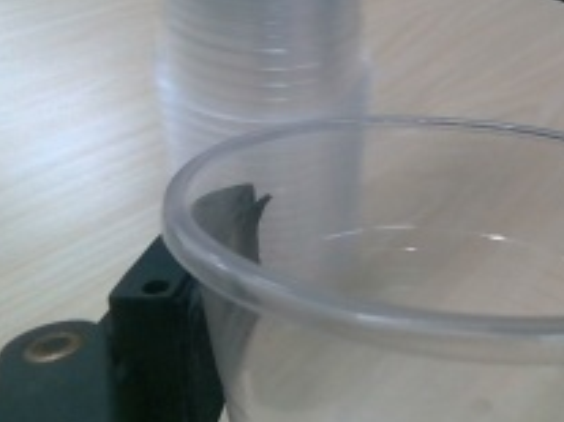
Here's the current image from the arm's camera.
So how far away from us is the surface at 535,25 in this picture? Around 453 mm
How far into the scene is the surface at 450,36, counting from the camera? Around 432 mm
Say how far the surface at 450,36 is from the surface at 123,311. Around 411 mm
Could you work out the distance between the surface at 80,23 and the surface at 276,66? Around 303 mm
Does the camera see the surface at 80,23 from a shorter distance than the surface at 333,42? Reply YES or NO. NO
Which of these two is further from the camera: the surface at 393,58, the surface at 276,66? The surface at 393,58
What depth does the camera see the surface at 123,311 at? Around 76 mm
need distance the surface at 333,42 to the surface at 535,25 Around 356 mm
